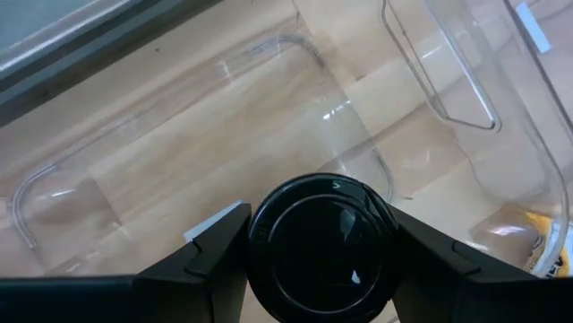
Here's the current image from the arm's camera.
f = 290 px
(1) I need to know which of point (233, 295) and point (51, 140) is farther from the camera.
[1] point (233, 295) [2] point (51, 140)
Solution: 2
